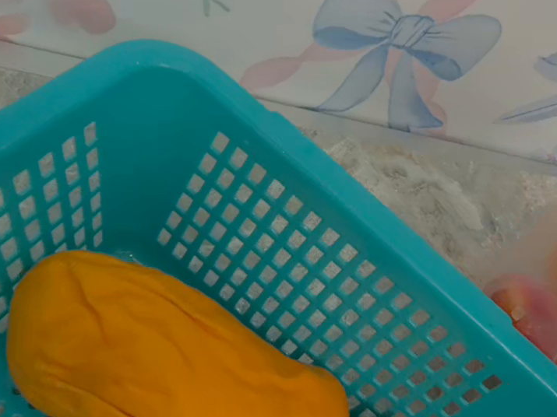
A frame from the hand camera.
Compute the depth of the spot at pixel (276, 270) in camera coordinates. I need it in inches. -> Looks like 10.3 in.
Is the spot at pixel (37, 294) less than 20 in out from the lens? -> Yes.
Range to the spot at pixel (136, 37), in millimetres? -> Roughly 346 mm from the viewpoint.
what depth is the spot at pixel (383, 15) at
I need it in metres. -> Around 0.349 m.
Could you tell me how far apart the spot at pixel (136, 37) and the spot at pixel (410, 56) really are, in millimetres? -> Close to 196 mm.
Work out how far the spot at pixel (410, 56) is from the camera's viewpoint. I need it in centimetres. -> Maybe 38.3 cm.
